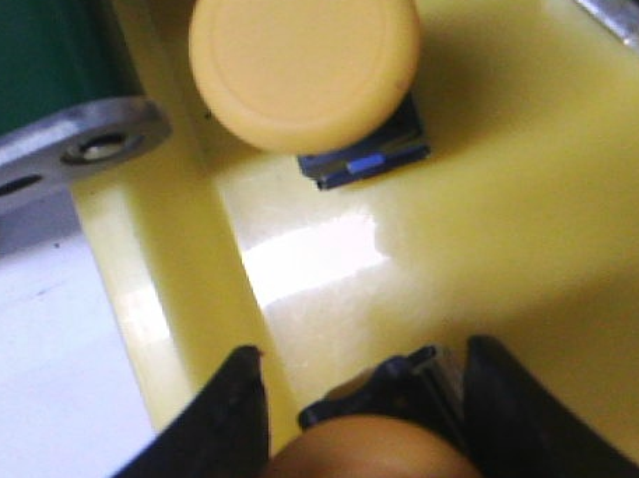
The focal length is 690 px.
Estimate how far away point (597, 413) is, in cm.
17.3
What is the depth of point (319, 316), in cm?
18.5
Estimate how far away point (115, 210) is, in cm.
16.7
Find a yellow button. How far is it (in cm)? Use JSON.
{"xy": [305, 23], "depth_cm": 11.1}
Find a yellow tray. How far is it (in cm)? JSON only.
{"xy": [604, 214], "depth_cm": 17.5}
